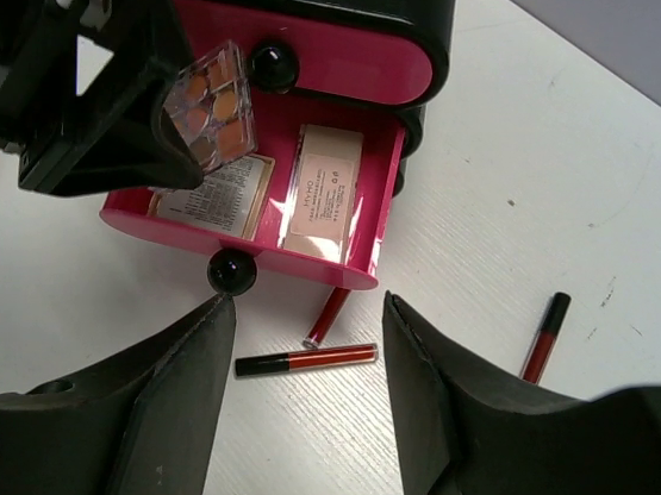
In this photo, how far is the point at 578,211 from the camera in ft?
1.377

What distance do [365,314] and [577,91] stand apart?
0.336m

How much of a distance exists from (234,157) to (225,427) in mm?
190

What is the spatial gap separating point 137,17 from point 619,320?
0.399 meters

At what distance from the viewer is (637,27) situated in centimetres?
45.9

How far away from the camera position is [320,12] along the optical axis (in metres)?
0.244

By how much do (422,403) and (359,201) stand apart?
0.237m

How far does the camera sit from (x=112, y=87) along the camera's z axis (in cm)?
15.6

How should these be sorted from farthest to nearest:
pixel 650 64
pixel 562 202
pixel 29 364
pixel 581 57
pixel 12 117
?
1. pixel 581 57
2. pixel 650 64
3. pixel 562 202
4. pixel 29 364
5. pixel 12 117

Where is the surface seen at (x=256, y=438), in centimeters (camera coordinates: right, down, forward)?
(-5.1, 13.2, 31.9)

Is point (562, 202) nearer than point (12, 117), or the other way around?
point (12, 117)

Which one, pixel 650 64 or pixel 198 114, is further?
pixel 650 64

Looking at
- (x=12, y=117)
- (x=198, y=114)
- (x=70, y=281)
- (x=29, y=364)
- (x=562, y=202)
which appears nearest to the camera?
(x=12, y=117)

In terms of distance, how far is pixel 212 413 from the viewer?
12.2cm

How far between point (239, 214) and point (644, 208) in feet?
1.209

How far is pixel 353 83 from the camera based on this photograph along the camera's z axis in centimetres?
28.0

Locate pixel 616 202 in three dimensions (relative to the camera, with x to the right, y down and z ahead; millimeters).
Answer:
(263, -41, 427)

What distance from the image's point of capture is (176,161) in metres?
0.221

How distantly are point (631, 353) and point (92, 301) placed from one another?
1.386 feet

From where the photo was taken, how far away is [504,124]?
17.97 inches

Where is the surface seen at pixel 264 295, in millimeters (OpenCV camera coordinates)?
(-51, 38, 363)

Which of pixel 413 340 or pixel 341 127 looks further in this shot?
pixel 341 127

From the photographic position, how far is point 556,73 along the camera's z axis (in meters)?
0.492
